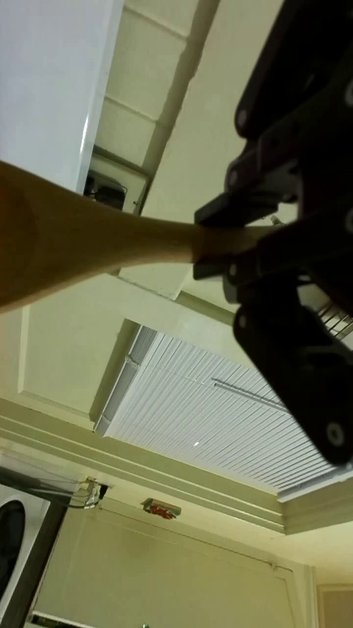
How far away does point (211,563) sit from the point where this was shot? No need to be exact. 5 feet
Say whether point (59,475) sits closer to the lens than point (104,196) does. no
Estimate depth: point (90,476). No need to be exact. 4 feet
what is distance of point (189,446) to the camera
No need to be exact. 4 feet
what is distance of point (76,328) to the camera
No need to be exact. 3 feet
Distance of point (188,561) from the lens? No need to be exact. 5 feet
